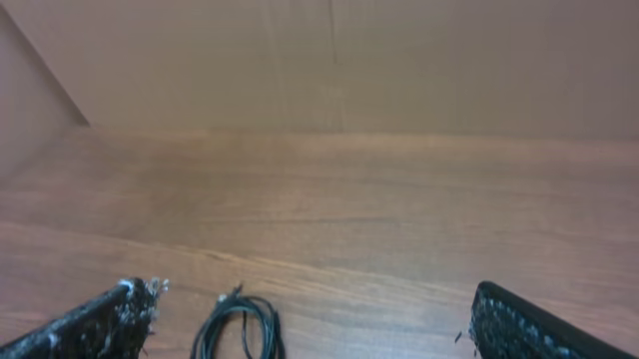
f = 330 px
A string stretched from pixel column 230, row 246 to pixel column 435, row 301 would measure 14in.
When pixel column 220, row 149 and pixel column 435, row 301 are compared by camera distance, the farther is pixel column 220, row 149.
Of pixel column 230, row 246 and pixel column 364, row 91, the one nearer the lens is pixel column 230, row 246.
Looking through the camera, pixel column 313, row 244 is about 23in away.
